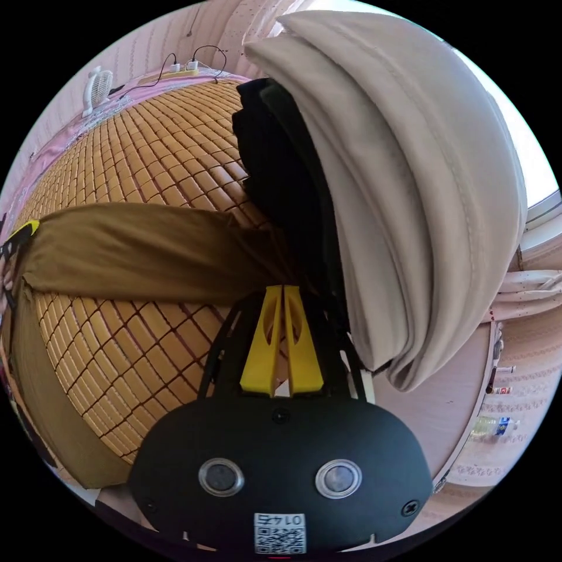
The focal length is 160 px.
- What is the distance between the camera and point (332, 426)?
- 3.9 cm
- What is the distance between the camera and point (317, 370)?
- 6.3 cm
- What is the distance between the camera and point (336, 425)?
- 3.9 cm
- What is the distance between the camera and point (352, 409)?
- 4.4 cm
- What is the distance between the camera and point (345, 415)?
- 4.2 cm
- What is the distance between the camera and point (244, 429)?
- 3.9 cm
